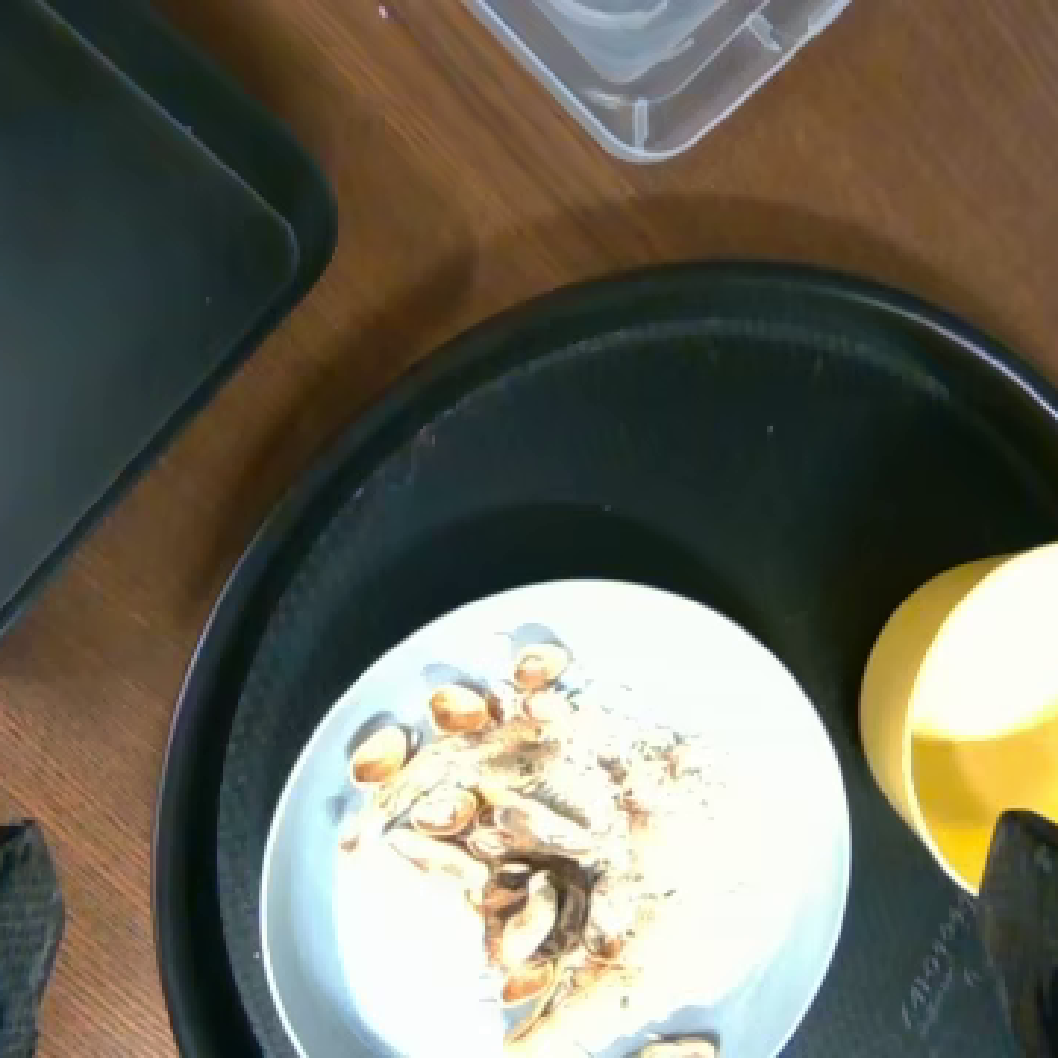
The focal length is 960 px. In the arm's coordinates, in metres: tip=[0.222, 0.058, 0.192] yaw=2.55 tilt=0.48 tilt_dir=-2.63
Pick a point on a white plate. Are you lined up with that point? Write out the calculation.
White plate: pixel (371, 974)
Where the gripper would land: (371, 621)
Gap right in the picture ≈ 0.001 m
Gap up in the picture ≈ -0.110 m
Picture right, in the arm's axes = (cos(yaw), sin(yaw)) = (cos(2.55), sin(2.55)) = (-0.830, 0.558)
Picture up, in the arm's axes = (-sin(yaw), cos(yaw)) = (-0.558, -0.830)
Move = gap right × picture right + gap up × picture up = 0.001 × (-0.830, 0.558) + (-0.110) × (-0.558, -0.830) = (0.061, 0.092) m
Goal = tip + move = (0.222, 0.058) + (0.061, 0.092) = (0.283, 0.150) m
Distance to move = √(0.061² + 0.092²) = 0.110 m
Lined up (within 0.02 m)? 0.110 ≥ 0.02, so no
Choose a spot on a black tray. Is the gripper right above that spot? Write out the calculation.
Black tray: pixel (739, 436)
Where the gripper would land: (371, 621)
Gap right in the picture ≈ 0.120 m
Gap up in the picture ≈ 0.060 m
Picture right, in the arm's axes = (cos(yaw), sin(yaw)) = (cos(2.55), sin(2.55)) = (-0.830, 0.558)
Picture up, in the arm's axes = (-sin(yaw), cos(yaw)) = (-0.558, -0.830)
Move = gap right × picture right + gap up × picture up = 0.120 × (-0.830, 0.558) + 0.060 × (-0.558, -0.830) = (-0.133, 0.017) m
Goal = tip + move = (0.222, 0.058) + (-0.133, 0.017) = (0.089, 0.075) m
Distance to move = √((-0.133)² + 0.017²) = 0.134 m
Lined up (within 0.02 m)? 0.134 ≥ 0.02, so no
